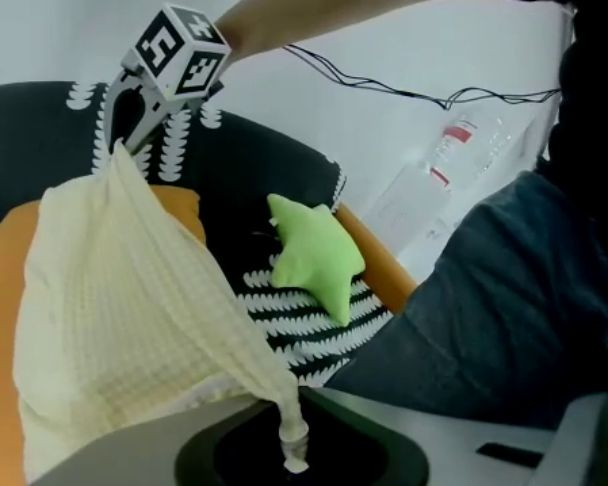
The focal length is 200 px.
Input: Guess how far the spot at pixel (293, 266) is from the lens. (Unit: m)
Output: 0.439 m
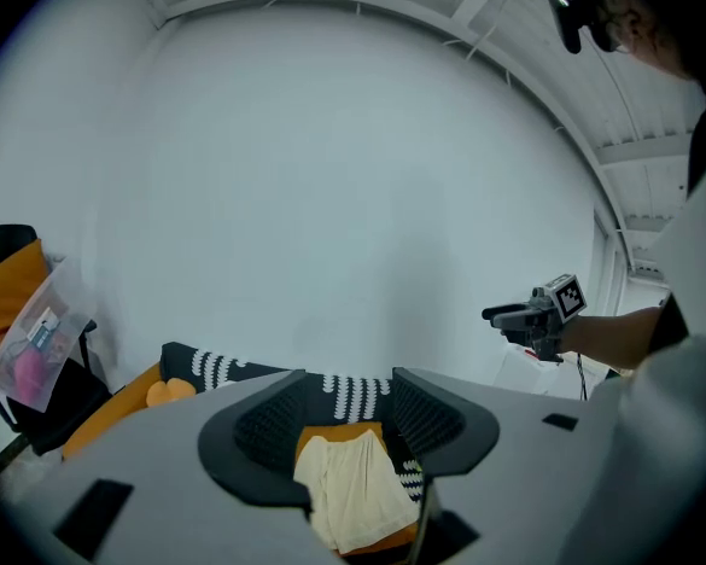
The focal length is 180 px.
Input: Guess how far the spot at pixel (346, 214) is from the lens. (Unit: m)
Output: 0.664 m
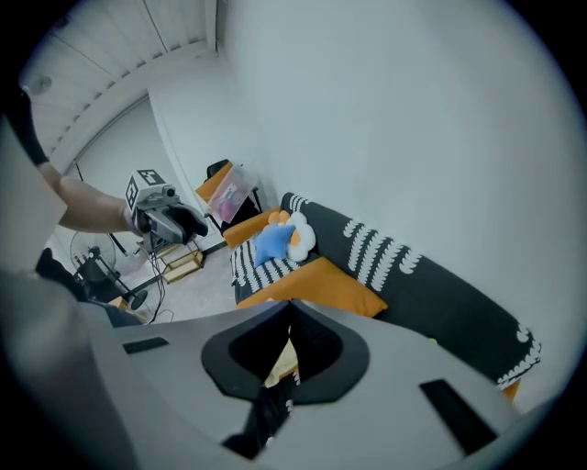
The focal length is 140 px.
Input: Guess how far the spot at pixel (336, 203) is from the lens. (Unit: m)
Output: 0.657 m
